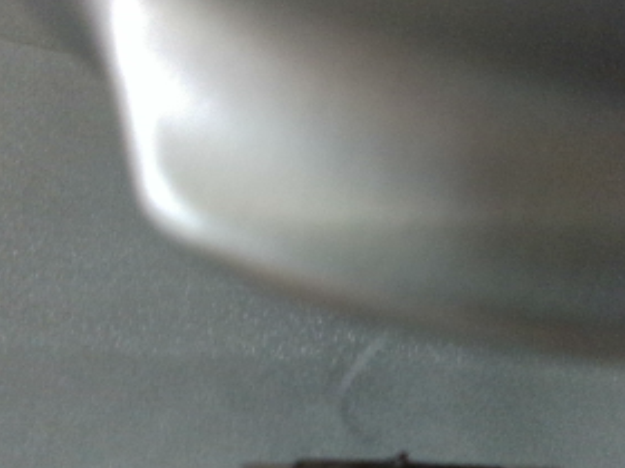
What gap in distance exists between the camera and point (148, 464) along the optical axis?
0.764 feet

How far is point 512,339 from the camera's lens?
26.6 cm

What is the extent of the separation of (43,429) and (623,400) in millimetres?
212

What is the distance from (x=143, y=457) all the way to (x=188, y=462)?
0.015 m

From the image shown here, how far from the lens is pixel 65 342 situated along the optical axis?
25.8 centimetres

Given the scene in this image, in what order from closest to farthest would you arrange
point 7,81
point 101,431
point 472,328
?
point 101,431 < point 472,328 < point 7,81

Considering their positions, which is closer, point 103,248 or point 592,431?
point 592,431

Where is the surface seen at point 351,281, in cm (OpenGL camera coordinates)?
(1.5, -1.9, -26.8)

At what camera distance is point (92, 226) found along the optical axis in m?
0.286

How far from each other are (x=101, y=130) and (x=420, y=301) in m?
0.165

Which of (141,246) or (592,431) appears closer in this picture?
(592,431)

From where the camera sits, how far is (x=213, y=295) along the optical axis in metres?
0.267

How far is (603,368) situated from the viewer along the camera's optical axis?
267mm

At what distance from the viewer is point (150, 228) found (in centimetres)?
28.6

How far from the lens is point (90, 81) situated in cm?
33.1

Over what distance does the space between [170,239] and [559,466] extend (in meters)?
0.171

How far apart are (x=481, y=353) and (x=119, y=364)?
0.135 metres

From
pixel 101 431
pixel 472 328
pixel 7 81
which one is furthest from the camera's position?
pixel 7 81

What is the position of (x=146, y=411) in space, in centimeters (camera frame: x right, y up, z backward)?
(-5.8, -6.2, -24.3)

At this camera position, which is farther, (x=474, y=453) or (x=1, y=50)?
(x=1, y=50)

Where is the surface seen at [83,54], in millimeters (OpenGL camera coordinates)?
(-112, 88, -337)

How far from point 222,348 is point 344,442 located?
5.6 cm

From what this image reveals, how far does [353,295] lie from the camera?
26.6 cm
